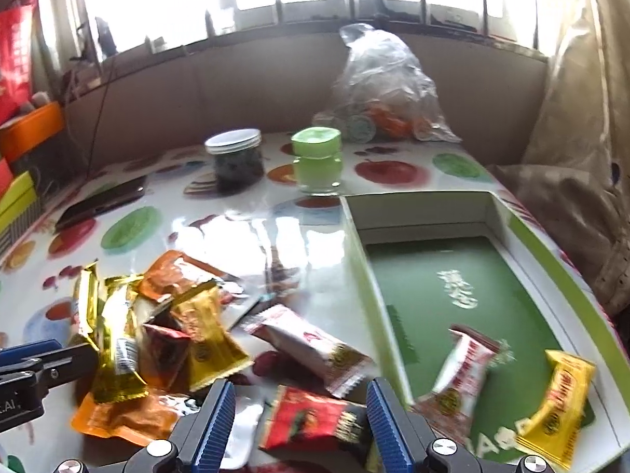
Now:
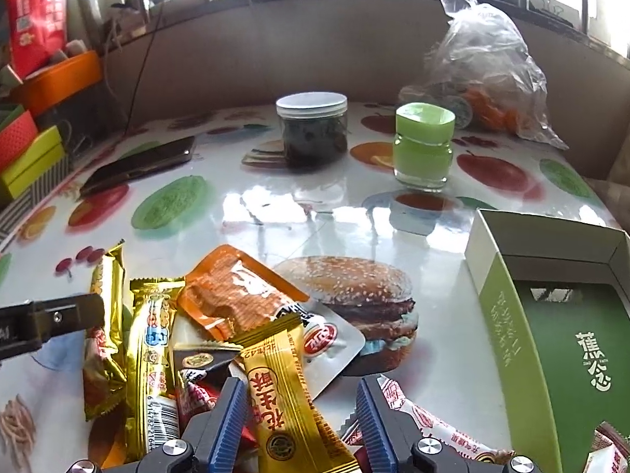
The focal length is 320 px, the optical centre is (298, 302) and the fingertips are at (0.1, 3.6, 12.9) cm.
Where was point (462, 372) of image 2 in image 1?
[334, 305]
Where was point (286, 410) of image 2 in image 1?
[203, 329]
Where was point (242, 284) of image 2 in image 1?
[181, 271]
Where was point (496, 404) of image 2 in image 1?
[359, 321]
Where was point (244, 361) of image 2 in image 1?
[179, 308]
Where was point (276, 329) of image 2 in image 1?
[200, 290]
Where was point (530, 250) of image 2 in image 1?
[397, 221]
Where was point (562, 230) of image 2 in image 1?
[422, 200]
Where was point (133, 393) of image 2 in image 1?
[106, 350]
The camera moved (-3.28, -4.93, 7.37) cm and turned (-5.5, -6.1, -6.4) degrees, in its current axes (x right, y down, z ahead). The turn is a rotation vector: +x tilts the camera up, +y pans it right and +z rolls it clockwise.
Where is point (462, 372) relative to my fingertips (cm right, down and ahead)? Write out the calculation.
In image 1: (334, 305)
Lens distortion: too large to triangulate
Estimated depth ≈ 13.9 cm
Right of the camera ≈ 8.0 cm
Down from the camera ≈ 3.4 cm
From the fingertips = (right, down, depth) - fingertips = (8.0, 3.4, 13.9) - (0.1, 3.6, 12.9) = (7.9, -0.2, 1.0) cm
Between the fingers? no
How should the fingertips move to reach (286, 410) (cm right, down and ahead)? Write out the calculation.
In image 1: (203, 329)
Lens distortion: small
Corrected for the turn = (203, 329) rotated by (5.5, 6.1, 6.4) degrees = (239, 289)
Parallax in y = 289 - 410 = -121 px
Pixels from centre = 289 - 302 = -13 px
Depth = (focal length · move down - pixels from centre · move ahead) / parallax = (320 · (-4.93) - (-13) · 7.37) / (-121) = (-1577.6 - (-95.81)) / (-121) = -1481.79 / (-121) = 12.2 cm
Right of the camera ≈ -0.5 cm
Down from the camera ≈ 4.3 cm
From the fingertips = (right, down, depth) - fingertips = (-0.5, 4.3, 12.2) - (0.1, 3.6, 12.9) = (-0.6, 0.7, -0.7) cm
Between the fingers? yes
